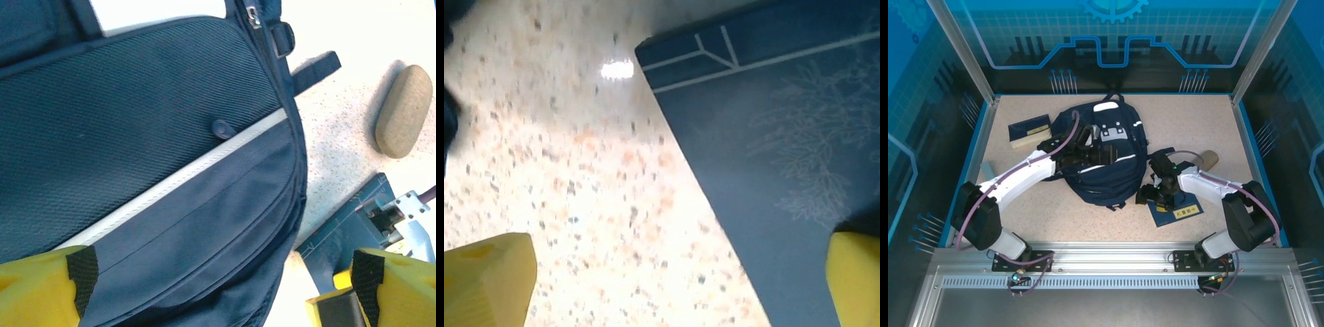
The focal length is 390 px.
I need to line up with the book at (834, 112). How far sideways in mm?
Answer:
Roughly 29 millimeters right.
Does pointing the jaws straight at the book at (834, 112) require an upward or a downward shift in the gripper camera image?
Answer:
It has to go up to point at the book at (834, 112).
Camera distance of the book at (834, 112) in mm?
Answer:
75 millimeters.
